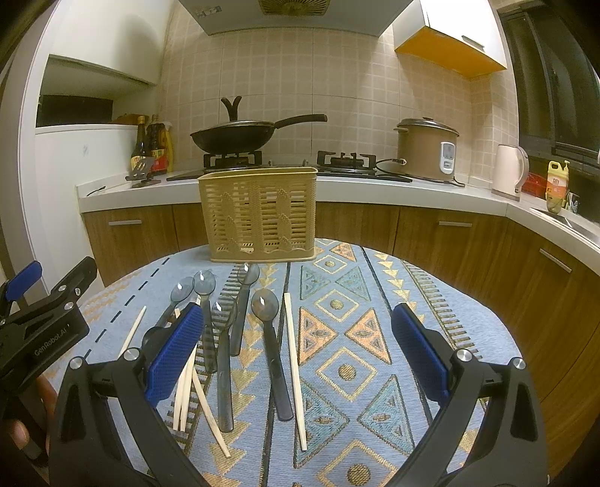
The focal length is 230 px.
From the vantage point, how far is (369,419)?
138mm

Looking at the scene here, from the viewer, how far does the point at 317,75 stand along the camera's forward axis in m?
0.89

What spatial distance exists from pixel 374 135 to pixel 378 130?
35 mm

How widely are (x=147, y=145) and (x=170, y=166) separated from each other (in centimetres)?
22.4

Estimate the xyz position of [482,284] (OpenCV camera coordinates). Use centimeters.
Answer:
(71.5, 15.7, 68.1)

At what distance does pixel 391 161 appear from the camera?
1050 millimetres

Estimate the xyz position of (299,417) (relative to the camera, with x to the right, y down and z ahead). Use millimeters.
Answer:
(1, 136, 145)

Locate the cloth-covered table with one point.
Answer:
(375, 337)

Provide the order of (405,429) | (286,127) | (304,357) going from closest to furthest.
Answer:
(405,429)
(304,357)
(286,127)

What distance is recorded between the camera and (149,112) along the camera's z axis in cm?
87.6

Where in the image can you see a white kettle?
(510,172)

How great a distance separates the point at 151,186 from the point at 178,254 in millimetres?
246

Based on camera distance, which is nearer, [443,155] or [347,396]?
[347,396]

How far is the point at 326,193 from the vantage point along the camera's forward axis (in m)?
0.52

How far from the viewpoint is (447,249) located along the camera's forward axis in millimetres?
613

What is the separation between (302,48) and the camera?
0.82m

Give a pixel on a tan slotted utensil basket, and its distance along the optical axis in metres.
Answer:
(259,214), 0.345 metres

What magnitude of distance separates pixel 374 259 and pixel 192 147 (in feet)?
3.39

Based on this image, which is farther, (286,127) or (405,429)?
(286,127)

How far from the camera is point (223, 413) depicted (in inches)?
5.65

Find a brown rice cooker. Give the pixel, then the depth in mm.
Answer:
[428, 150], 714 mm
